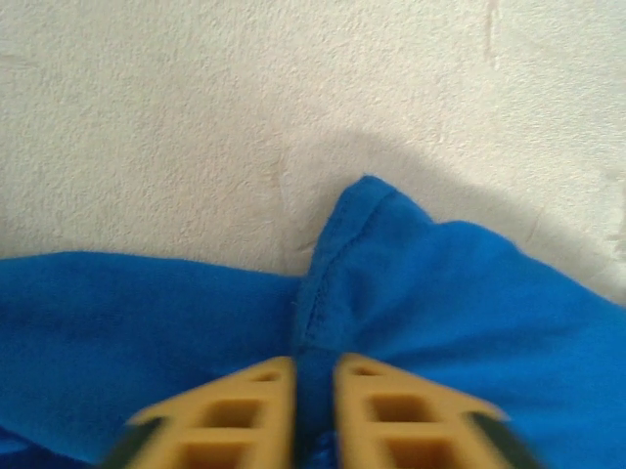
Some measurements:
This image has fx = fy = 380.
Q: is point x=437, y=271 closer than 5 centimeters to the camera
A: No.
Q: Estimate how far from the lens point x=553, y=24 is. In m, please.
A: 0.114
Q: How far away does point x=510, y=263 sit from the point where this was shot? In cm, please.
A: 11.0
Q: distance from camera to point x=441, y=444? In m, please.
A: 0.059
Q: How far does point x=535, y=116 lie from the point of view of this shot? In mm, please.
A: 118
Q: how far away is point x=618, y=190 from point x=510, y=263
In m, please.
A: 0.057
